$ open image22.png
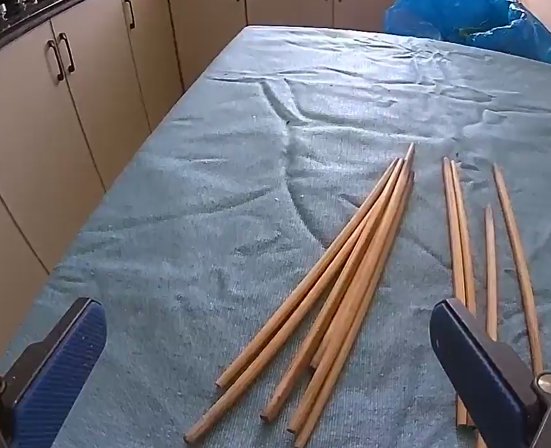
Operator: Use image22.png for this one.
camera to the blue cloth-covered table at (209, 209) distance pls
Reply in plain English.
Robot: The camera is 29.5 cm from the blue cloth-covered table at (209, 209).
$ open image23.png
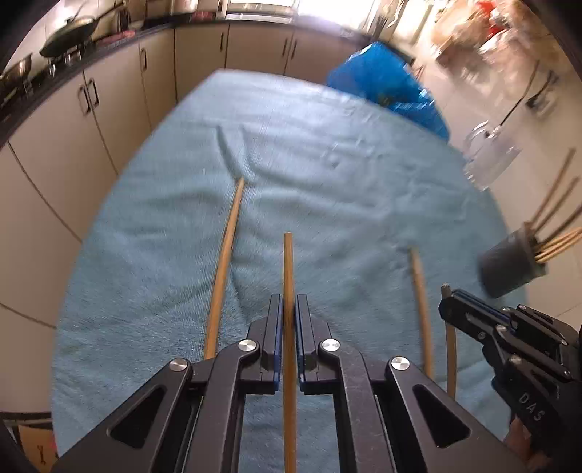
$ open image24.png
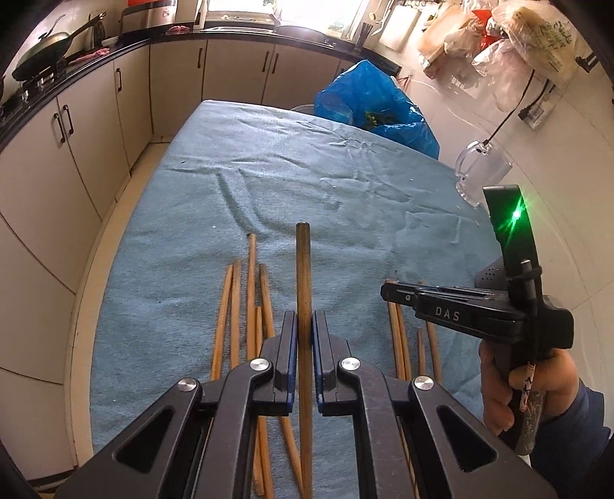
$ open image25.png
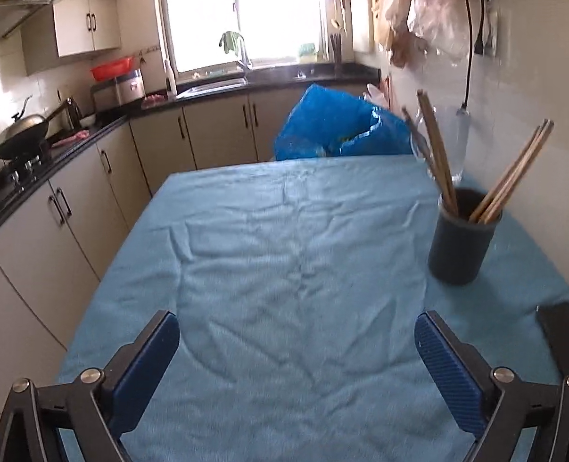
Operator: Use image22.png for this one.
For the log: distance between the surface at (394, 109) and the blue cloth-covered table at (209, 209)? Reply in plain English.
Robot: I get 24.1 cm.
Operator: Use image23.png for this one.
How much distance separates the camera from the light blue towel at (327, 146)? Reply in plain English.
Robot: Estimated at 27.6 cm.
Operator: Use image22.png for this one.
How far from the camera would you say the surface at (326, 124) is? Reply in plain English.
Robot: The surface at (326, 124) sits about 37.9 cm away.
